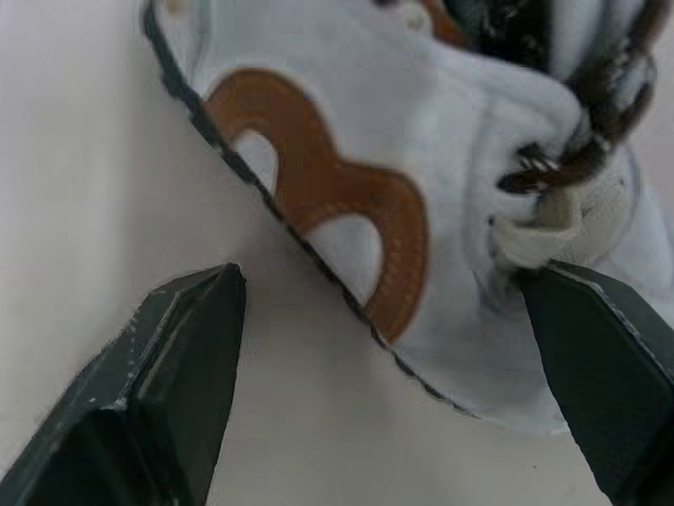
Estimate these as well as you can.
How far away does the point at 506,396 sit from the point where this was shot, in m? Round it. Roughly 0.10 m from the viewpoint.
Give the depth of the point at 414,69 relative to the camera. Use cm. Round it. About 6 cm.
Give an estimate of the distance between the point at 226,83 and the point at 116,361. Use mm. Around 51 mm.
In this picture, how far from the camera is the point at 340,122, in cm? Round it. It's about 7 cm away.
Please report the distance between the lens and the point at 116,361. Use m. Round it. Roughly 0.06 m.
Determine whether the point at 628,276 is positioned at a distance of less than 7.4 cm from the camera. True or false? false
